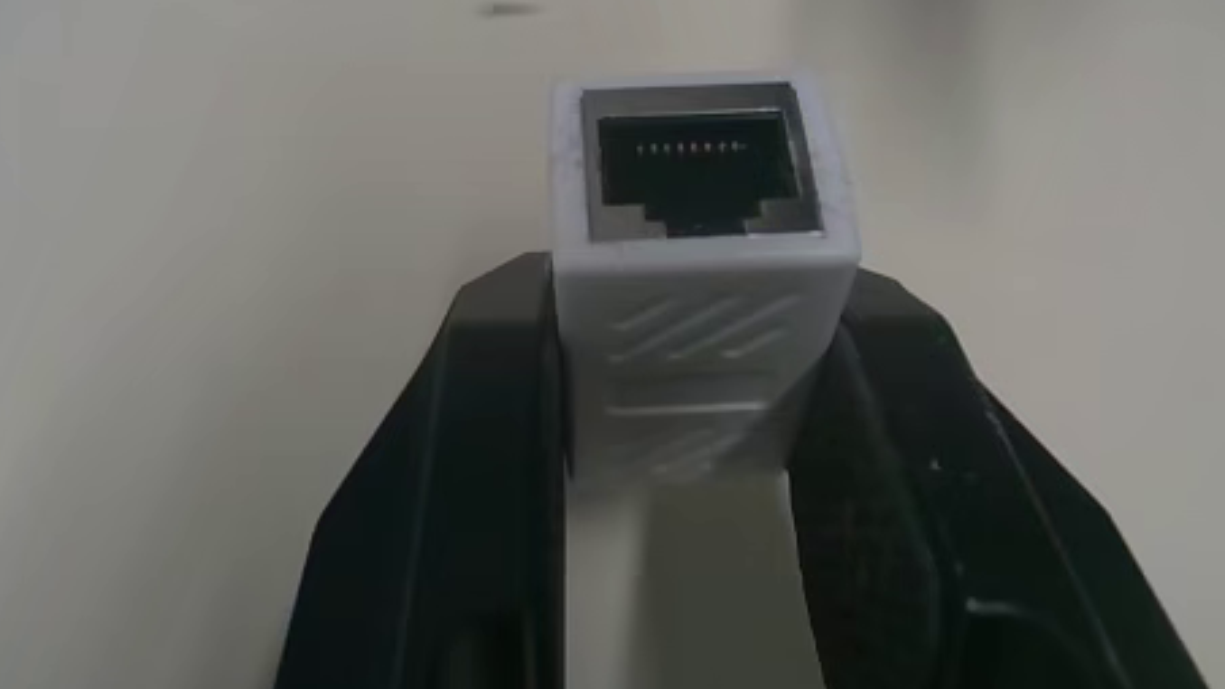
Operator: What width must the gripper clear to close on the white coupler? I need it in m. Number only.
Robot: 0.020
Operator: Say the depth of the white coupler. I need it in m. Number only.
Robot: 0.074
